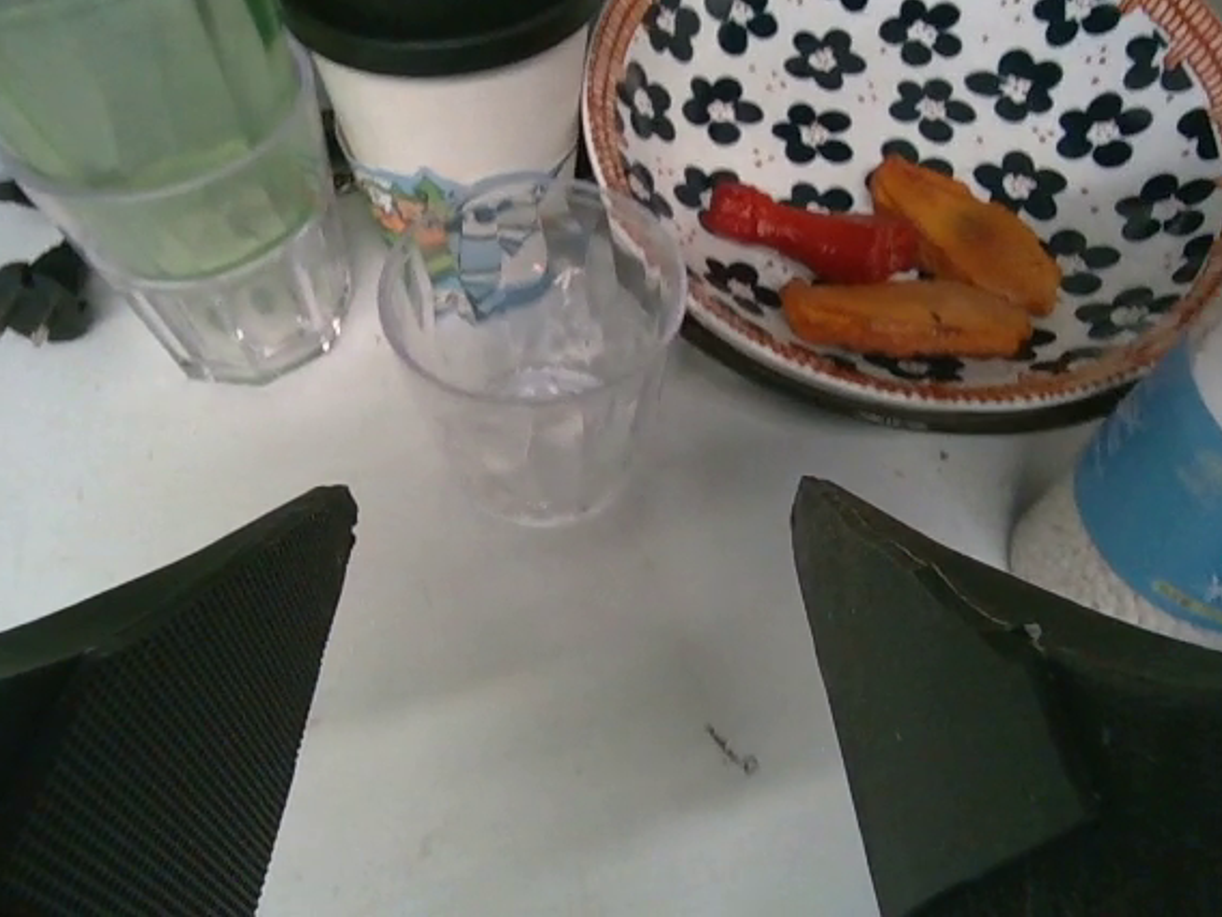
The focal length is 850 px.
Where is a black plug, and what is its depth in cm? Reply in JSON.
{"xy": [37, 302], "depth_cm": 27.8}
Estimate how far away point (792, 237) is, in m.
0.250
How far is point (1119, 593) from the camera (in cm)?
19.2
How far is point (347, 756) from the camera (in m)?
0.212
